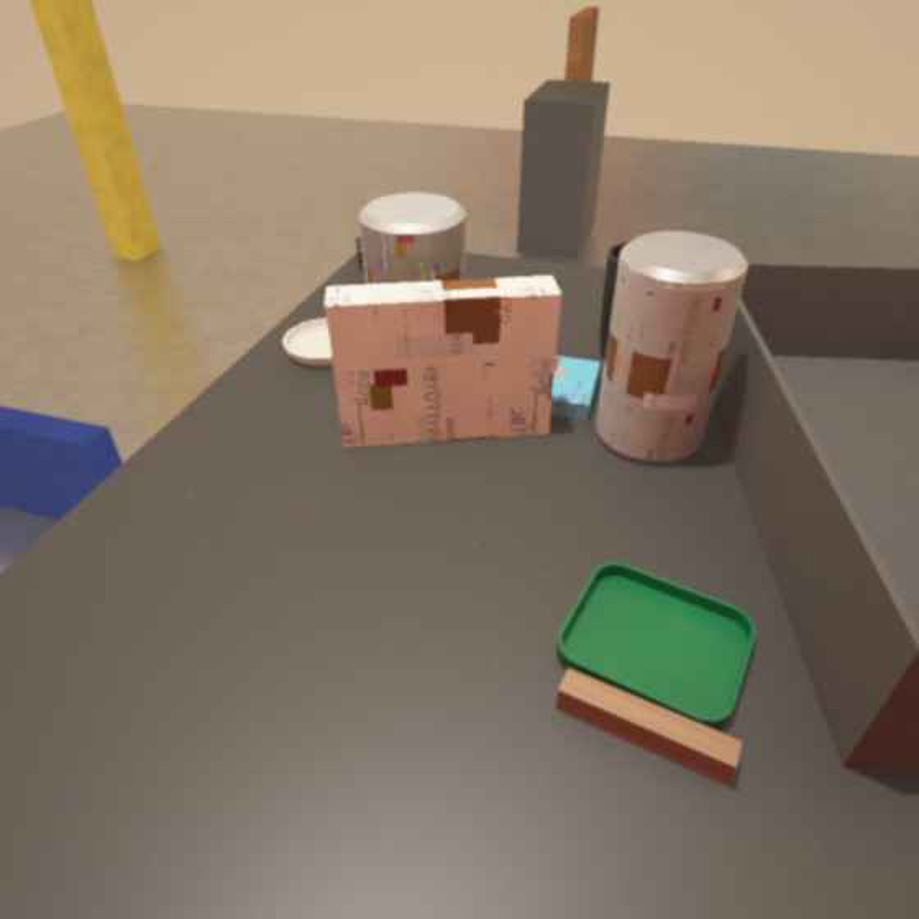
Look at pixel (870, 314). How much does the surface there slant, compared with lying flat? 90 degrees.
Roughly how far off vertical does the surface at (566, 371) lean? 90 degrees.
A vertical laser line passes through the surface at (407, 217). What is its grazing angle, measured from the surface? 89 degrees.
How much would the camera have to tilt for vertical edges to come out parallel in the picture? 38 degrees.
